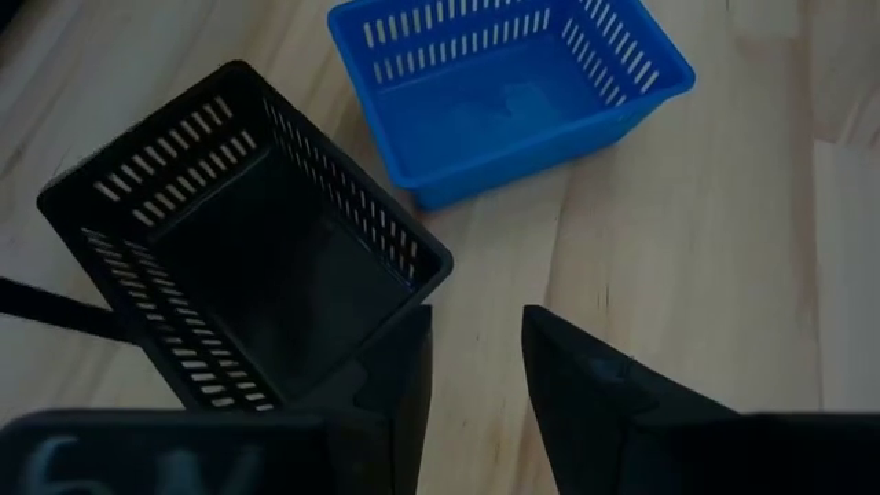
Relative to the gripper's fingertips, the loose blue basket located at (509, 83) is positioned 3 cm right, 6 cm up and 20 cm forward.
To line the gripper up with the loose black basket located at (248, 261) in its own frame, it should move 12 cm left and 3 cm down.
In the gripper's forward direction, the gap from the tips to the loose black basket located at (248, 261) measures 13 cm.
